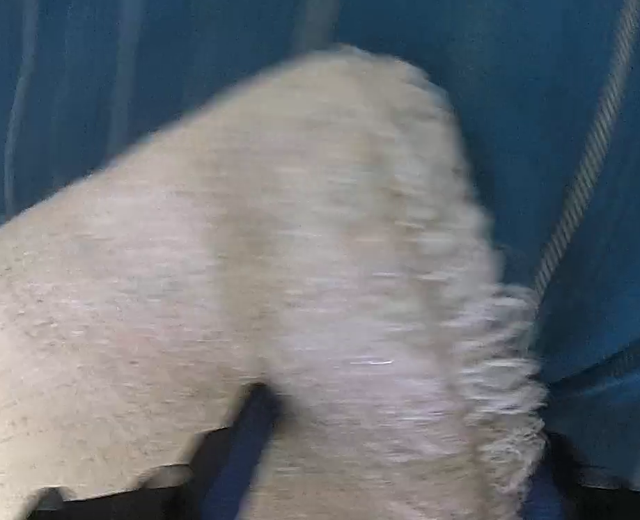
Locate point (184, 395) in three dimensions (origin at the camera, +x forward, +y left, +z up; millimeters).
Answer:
(111, 39, -37)

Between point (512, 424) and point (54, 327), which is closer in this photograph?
point (512, 424)

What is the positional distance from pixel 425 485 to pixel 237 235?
3.04 inches

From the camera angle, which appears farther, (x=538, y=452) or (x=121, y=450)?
(x=121, y=450)

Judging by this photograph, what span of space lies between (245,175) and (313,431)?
0.067 metres

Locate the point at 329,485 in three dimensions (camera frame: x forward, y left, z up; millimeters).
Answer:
(101, -1, -59)

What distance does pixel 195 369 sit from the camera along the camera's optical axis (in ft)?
0.363

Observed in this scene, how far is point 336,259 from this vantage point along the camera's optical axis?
0.096 metres

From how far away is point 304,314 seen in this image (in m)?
0.099

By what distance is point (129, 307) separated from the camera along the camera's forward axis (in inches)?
4.60

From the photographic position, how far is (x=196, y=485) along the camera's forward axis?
0.243ft

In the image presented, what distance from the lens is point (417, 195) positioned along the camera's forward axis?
94mm

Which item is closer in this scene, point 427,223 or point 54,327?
point 427,223

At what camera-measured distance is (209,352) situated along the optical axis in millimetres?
109

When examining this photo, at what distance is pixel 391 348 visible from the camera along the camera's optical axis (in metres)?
0.094

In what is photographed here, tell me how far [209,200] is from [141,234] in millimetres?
26

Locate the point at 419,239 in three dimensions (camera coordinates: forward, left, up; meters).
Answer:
(0.091, -0.021, 0.004)

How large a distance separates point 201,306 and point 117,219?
39 millimetres

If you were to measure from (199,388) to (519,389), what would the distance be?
0.270 ft

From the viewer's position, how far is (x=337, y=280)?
9.6 cm

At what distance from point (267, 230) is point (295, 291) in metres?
0.016
